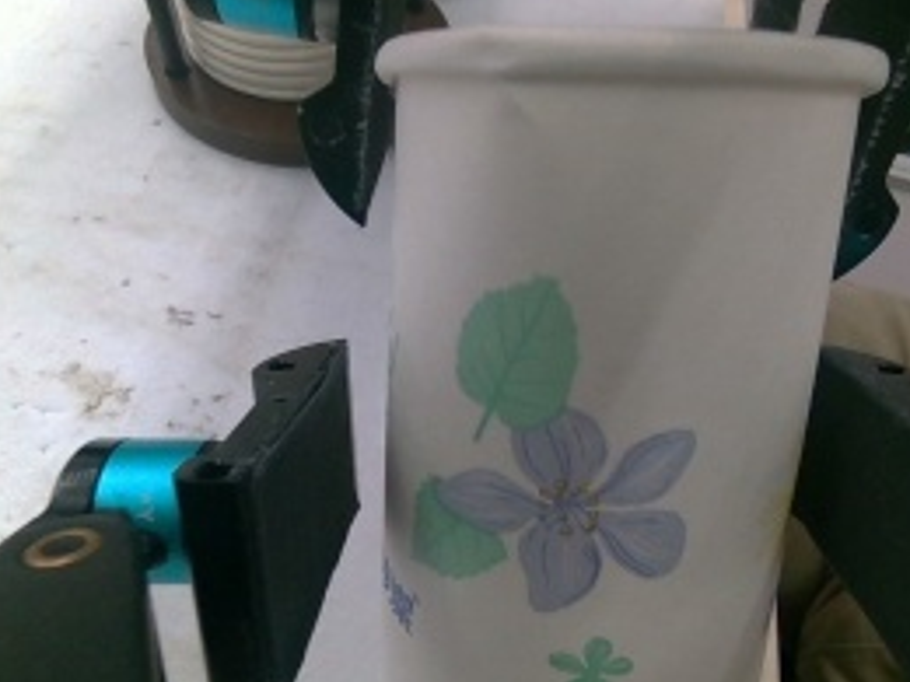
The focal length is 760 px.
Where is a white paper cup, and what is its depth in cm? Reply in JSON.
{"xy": [624, 155], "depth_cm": 6.0}
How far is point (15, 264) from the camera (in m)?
0.224
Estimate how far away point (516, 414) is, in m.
0.067
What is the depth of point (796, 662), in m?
0.323
